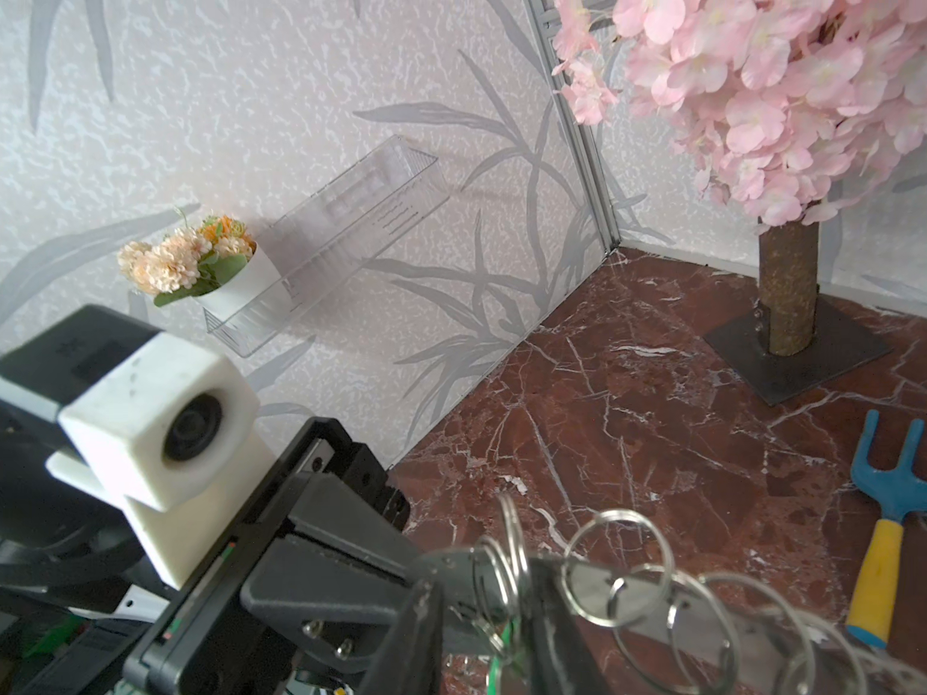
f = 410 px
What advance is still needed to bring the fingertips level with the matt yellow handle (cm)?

16.0

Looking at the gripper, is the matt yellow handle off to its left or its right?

right

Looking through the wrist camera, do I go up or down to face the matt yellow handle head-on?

down

